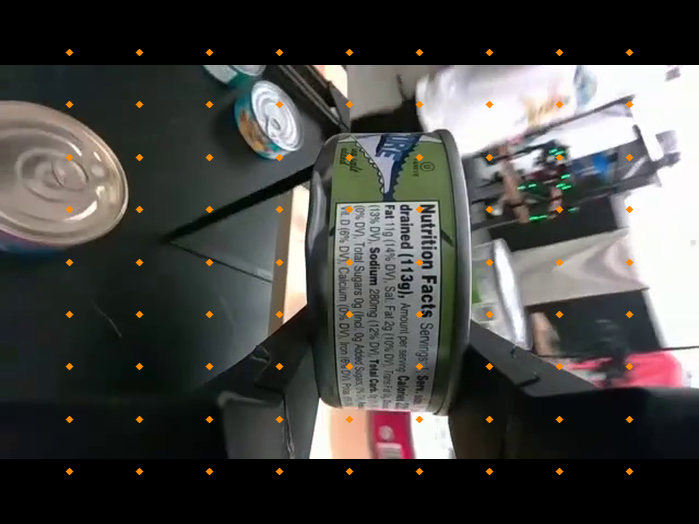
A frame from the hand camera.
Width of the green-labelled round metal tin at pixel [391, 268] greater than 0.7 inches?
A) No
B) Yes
B
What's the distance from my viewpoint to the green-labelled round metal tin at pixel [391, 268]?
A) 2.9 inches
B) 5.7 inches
A
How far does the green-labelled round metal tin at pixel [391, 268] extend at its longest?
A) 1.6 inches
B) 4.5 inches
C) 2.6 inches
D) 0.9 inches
C
